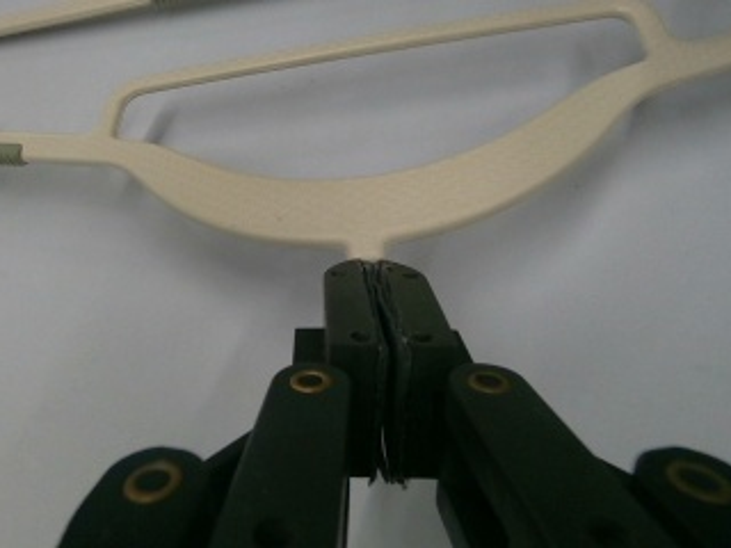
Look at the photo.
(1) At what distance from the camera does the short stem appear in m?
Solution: 0.101 m
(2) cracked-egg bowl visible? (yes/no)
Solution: No
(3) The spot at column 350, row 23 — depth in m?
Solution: 0.164 m
